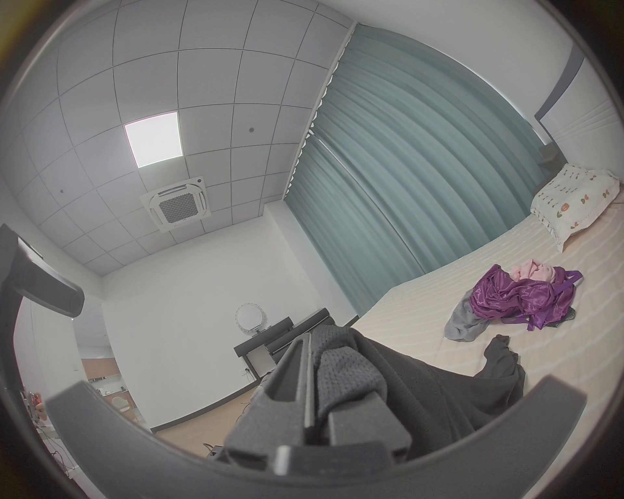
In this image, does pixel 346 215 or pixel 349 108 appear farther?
pixel 346 215

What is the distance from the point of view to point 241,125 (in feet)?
5.544

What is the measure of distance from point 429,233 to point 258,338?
2659mm

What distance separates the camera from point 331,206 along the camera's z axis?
8.341 feet

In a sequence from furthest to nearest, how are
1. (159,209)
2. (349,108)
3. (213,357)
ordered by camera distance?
(213,357) > (159,209) > (349,108)

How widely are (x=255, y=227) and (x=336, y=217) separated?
72.68 inches

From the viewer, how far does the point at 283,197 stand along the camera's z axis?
3.548 metres

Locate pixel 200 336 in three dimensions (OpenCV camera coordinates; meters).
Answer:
(-1.838, 1.418, 2.281)

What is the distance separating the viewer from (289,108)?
1.800 meters

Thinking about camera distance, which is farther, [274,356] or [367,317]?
[274,356]

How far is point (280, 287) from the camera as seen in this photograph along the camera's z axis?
10.171 feet

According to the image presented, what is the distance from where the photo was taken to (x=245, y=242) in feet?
10.770

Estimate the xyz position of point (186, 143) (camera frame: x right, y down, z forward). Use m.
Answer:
(-1.443, -1.222, 1.454)

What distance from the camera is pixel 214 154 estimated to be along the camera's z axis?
1821 millimetres

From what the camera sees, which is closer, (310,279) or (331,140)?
(331,140)

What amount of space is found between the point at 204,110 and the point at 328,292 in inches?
125.51

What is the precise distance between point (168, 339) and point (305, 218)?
329.5cm

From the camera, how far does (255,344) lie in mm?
2267

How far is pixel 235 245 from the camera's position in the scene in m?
3.182

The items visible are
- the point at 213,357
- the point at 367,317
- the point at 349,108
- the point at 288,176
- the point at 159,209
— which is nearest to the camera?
the point at 367,317

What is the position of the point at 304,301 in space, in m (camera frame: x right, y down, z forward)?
(-0.133, 0.970, 3.111)

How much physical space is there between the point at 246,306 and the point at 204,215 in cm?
175.8

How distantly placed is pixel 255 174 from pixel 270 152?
463 millimetres
